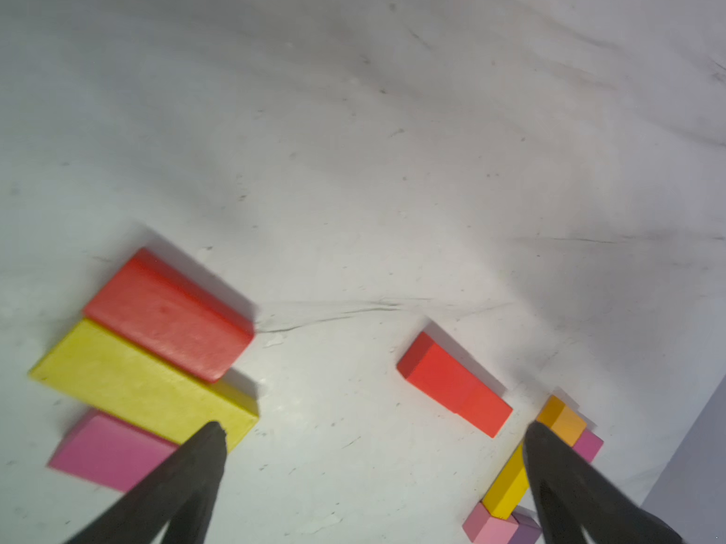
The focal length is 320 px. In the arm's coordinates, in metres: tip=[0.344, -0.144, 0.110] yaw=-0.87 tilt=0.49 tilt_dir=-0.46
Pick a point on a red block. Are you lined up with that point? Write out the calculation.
Red block: at (150, 305)
Where the gripper would land: (306, 314)
Error right in the picture ≈ -0.067 m
Error up in the picture ≈ 0.023 m
Picture right, in the arm's axes = (cos(yaw), sin(yaw)) = (cos(-0.87), sin(-0.87)) = (0.645, -0.764)
Picture up, in the arm's axes = (-sin(yaw), cos(yaw)) = (0.764, 0.645)
Move = error right × picture right + error up × picture up = -0.067 × (0.645, -0.764) + 0.023 × (0.764, 0.645) = (-0.026, 0.066) m
Goal = tip + move = (0.344, -0.144) + (-0.026, 0.066) = (0.318, -0.078) m
Distance to move = √((-0.026)² + 0.066²) = 0.071 m
Lined up (within 0.02 m)? 0.071 ≥ 0.02, so no
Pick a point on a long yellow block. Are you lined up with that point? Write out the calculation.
Long yellow block: at (508, 489)
Where the gripper would land: (306, 314)
Error right in the picture ≈ 0.174 m
Error up in the picture ≈ -0.199 m
Picture right, in the arm's axes = (cos(yaw), sin(yaw)) = (cos(-0.87), sin(-0.87)) = (0.645, -0.764)
Picture up, in the arm's axes = (-sin(yaw), cos(yaw)) = (0.764, 0.645)
Move = error right × picture right + error up × picture up = 0.174 × (0.645, -0.764) + (-0.199) × (0.764, 0.645) = (-0.040, -0.261) m
Goal = tip + move = (0.344, -0.144) + (-0.040, -0.261) = (0.304, -0.405) m
Distance to move = √((-0.040)² + (-0.261)²) = 0.264 m
Lined up (within 0.02 m)? 0.264 ≥ 0.02, so no
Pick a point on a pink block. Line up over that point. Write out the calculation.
Pink block: at (106, 451)
Where the gripper would land: (306, 314)
Error right in the picture ≈ -0.093 m
Error up in the picture ≈ -0.038 m
Picture right, in the arm's axes = (cos(yaw), sin(yaw)) = (cos(-0.87), sin(-0.87)) = (0.645, -0.764)
Picture up, in the arm's axes = (-sin(yaw), cos(yaw)) = (0.764, 0.645)
Move = error right × picture right + error up × picture up = -0.093 × (0.645, -0.764) + (-0.038) × (0.764, 0.645) = (-0.089, 0.047) m
Goal = tip + move = (0.344, -0.144) + (-0.089, 0.047) = (0.255, -0.097) m
Distance to move = √((-0.089)² + 0.047²) = 0.101 m
Lined up before moving (within 0.02 m)? 0.101 ≥ 0.02, so no
